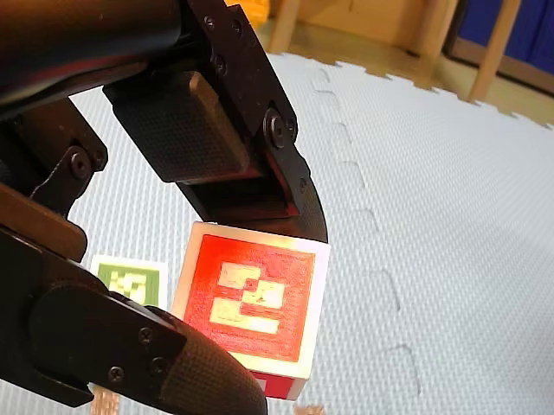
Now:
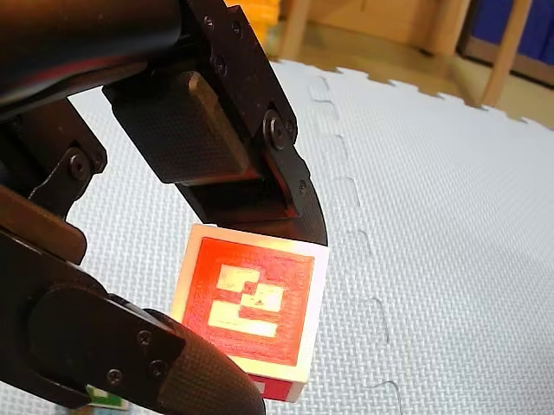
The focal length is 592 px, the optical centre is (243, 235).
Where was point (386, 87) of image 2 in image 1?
[384, 81]
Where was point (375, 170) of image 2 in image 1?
[377, 156]
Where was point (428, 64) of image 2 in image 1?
[415, 64]
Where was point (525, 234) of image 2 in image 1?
[519, 217]
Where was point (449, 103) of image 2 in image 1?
[444, 97]
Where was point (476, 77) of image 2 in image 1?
[462, 78]
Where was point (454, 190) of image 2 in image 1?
[452, 176]
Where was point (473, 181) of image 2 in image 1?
[470, 168]
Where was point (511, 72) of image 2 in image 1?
[497, 73]
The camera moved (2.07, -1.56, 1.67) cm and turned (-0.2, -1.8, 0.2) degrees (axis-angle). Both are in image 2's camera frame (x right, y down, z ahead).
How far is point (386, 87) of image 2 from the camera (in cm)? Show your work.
Match in image 1: (384, 81)
Lens distortion: too large to triangulate
Depth ≈ 52.7 cm
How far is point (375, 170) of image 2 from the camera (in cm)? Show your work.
Match in image 1: (377, 156)
Lens distortion: too large to triangulate
Depth ≈ 41.5 cm
